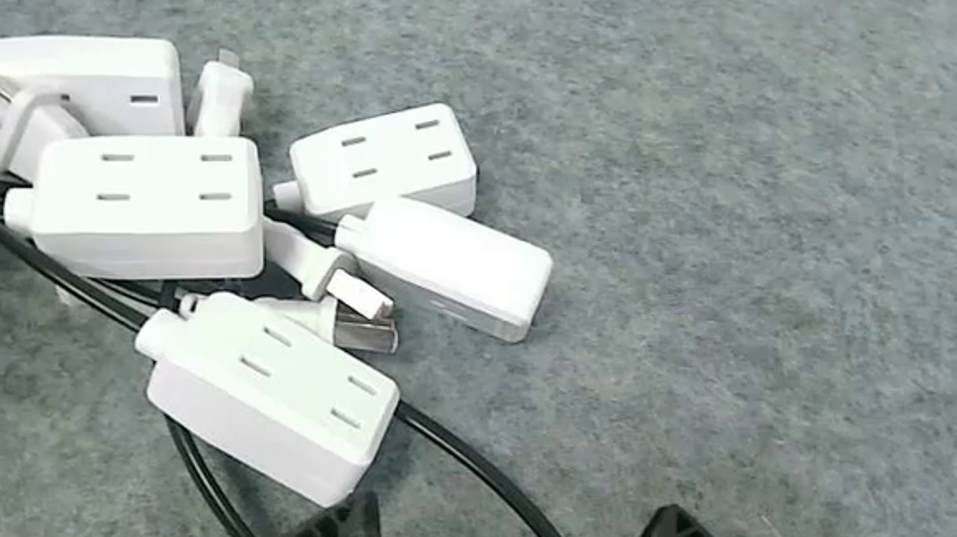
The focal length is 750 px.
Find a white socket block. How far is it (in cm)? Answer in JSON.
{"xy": [119, 83], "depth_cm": 18.7}
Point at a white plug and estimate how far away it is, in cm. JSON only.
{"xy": [408, 153], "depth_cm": 20.1}
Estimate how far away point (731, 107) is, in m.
0.258
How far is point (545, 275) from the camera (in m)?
0.189
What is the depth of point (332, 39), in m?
0.247
